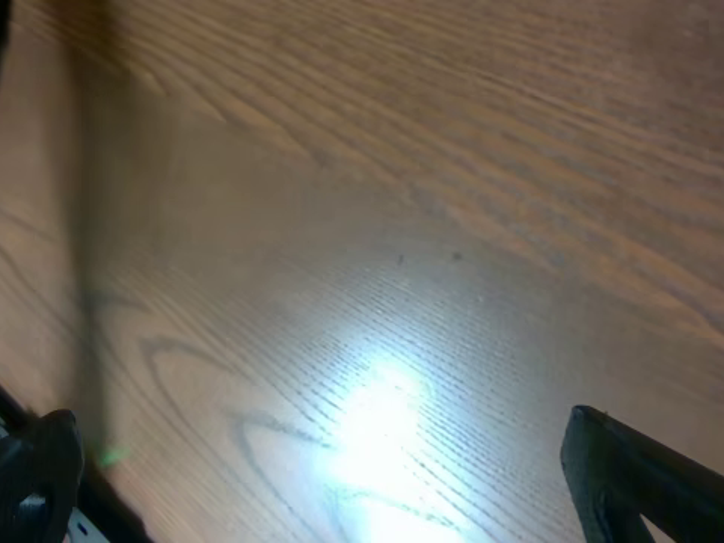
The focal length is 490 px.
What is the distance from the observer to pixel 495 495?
12.63 inches

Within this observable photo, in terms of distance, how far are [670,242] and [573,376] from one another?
0.298 feet

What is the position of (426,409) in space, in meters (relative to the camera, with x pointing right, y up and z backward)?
(0.042, -0.093, -0.335)

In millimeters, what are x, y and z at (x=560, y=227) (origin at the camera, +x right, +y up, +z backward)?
(116, 26, -298)

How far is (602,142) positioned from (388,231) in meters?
0.136

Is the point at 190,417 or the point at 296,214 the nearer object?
the point at 296,214

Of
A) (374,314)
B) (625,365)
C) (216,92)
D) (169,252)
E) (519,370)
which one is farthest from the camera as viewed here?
(169,252)

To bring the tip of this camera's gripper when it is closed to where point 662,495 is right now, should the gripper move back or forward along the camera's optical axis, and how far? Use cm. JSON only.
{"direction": "back", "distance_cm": 2.3}

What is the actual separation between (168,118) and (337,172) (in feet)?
0.564

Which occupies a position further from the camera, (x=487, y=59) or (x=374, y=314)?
(x=374, y=314)

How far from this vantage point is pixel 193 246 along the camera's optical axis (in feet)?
1.331

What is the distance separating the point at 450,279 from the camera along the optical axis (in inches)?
12.77

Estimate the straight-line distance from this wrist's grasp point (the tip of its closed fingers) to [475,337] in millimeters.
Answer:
240

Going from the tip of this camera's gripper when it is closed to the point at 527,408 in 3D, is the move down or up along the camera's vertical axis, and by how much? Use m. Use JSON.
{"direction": "down", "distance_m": 0.050}

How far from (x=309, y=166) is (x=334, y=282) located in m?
0.087

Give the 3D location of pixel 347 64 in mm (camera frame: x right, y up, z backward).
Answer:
(-11, 146, -344)

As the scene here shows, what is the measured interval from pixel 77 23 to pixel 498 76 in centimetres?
40.5

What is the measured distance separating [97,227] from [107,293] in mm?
65

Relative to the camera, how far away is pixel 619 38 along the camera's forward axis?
0.924ft

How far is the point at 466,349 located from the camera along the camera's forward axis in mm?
323

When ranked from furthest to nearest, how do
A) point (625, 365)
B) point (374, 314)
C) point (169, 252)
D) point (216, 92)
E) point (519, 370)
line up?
point (169, 252) → point (216, 92) → point (374, 314) → point (519, 370) → point (625, 365)

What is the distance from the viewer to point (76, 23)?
449 mm

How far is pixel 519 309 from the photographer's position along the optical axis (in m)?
0.309

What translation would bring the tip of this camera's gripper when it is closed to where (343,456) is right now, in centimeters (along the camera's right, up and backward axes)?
(-0.6, -10.2, -26.7)

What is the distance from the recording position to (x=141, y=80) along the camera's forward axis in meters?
0.420

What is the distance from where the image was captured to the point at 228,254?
393 mm
